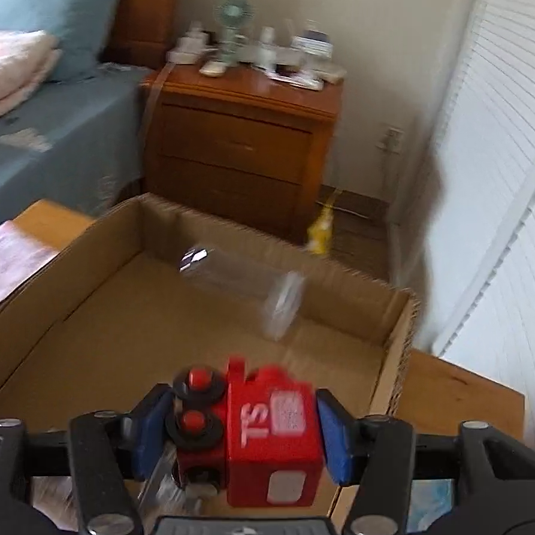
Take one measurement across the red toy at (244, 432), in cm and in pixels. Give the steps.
Actual span ≈ 3.9 cm
Edge pixels: (170, 433), (319, 431)
Span in pixels = √((319 - 170)² + (433 - 431)²) = 149 px
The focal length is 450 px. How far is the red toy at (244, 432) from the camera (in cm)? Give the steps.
Distance from the camera = focal length × actual span / span in pixels = 450 × 3.9 / 149 = 11.8 cm
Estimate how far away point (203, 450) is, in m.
0.111
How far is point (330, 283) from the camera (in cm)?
34.5
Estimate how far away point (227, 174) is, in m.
1.112
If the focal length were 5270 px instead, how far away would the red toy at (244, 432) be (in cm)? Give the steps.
Distance from the camera = focal length × actual span / span in pixels = 5270 × 3.9 / 149 = 137.9 cm
